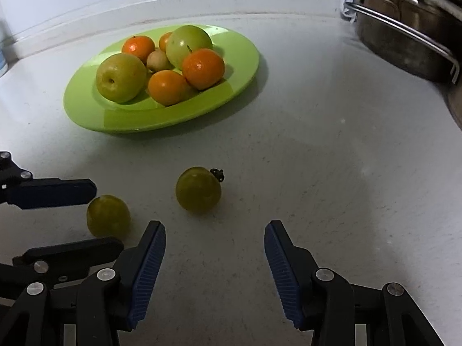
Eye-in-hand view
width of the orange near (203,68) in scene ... 1.5 in
